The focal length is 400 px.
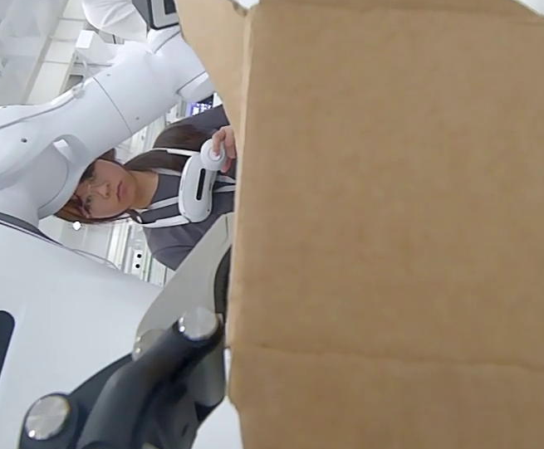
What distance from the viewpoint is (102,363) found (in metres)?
0.365

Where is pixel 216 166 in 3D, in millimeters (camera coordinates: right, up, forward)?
(-136, 136, 921)

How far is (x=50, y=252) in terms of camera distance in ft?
1.276

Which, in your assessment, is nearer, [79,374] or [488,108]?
[488,108]

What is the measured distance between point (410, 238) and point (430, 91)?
30mm

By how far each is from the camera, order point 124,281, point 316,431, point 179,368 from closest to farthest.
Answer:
point 316,431, point 179,368, point 124,281

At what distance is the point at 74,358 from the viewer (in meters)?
0.352

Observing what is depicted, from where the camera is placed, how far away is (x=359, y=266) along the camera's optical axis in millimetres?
63

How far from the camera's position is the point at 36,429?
0.217 feet

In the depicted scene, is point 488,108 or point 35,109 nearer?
point 488,108

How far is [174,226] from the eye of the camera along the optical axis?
955 millimetres

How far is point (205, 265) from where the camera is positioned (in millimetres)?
100

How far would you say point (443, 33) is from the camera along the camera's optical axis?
0.079m

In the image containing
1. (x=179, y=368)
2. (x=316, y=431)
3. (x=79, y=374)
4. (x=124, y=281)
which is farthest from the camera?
(x=124, y=281)

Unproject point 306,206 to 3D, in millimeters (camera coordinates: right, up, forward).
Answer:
(5, 3, 66)

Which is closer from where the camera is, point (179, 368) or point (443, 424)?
point (443, 424)

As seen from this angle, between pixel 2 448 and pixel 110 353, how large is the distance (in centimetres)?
10.9

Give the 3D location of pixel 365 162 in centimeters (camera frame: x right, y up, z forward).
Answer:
(1.6, 1.1, 6.9)

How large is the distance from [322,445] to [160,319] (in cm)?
5.1

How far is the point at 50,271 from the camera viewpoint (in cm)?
37.3

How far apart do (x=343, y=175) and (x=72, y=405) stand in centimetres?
6.4

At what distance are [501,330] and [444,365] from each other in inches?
0.41

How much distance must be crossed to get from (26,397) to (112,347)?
8.0 cm
